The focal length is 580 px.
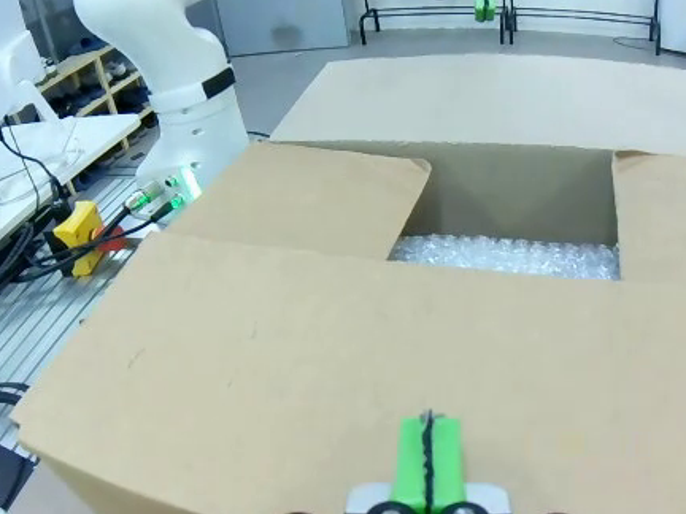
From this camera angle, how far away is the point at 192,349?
0.736 ft

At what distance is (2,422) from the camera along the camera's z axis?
1.799 ft

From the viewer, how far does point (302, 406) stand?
0.193 meters

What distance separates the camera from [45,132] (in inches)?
43.10

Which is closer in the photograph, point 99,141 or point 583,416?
point 583,416

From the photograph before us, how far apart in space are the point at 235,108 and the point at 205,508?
2.136 feet

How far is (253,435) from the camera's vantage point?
0.186 m

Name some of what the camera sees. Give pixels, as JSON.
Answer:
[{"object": "bubble wrap", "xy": [508, 256]}, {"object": "cardboard box", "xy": [556, 376]}]

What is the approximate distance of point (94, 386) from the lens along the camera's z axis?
0.215 metres

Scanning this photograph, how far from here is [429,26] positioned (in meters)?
3.823

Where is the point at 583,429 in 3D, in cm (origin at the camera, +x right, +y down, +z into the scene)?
(7.7, 5.5, 16.7)

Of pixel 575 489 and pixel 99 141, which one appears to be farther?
pixel 99 141

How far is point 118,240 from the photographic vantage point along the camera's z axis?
748 mm

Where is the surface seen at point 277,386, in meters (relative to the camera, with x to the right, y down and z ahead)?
(-0.024, 0.046, 0.203)

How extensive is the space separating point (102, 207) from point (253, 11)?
134.21 inches

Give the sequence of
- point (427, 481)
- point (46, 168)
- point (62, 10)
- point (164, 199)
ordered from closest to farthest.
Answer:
point (427, 481), point (164, 199), point (46, 168), point (62, 10)

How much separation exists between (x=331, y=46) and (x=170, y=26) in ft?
11.360

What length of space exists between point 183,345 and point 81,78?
318.3cm
